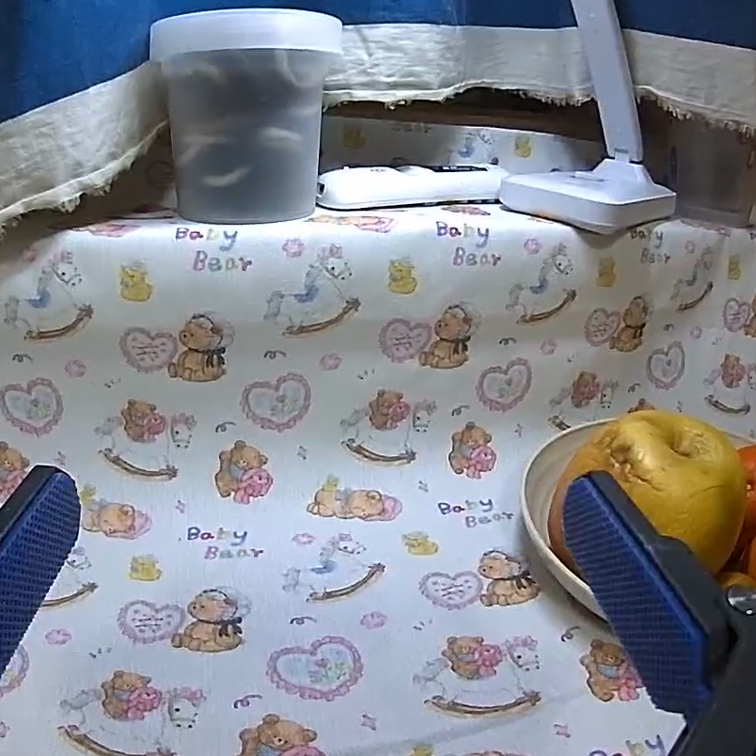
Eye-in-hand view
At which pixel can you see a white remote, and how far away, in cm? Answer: x=403, y=185, 34 cm
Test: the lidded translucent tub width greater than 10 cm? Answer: nope
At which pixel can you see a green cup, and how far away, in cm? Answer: I'd need a view that shows the green cup, and this one doesn't.
